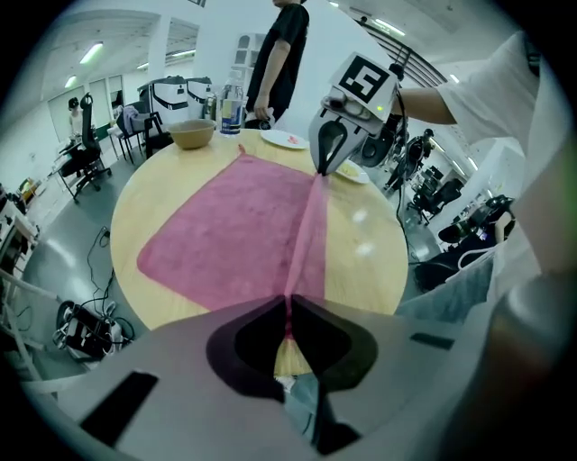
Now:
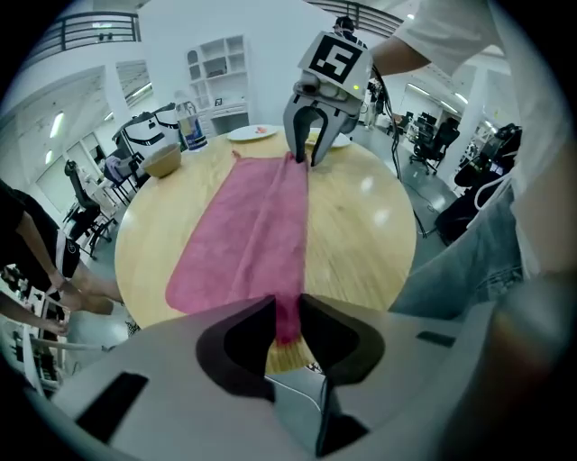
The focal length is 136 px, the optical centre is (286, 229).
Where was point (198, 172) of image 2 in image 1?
[227, 158]
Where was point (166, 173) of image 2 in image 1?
[192, 146]
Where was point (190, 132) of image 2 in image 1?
[229, 116]
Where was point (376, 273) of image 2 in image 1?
[368, 297]
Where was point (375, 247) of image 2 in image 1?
[371, 276]
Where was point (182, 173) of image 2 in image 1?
[208, 153]
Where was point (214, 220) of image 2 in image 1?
[239, 212]
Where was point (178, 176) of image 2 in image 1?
[203, 155]
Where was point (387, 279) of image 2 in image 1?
[375, 304]
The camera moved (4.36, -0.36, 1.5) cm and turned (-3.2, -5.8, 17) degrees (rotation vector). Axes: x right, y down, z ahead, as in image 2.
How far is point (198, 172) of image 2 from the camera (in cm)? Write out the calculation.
In image 1: (227, 158)
Lens distortion: too large to triangulate
Depth ≈ 23.9 cm
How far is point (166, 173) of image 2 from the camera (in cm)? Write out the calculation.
In image 1: (192, 146)
Lens distortion: too large to triangulate
Depth ≈ 24.0 cm
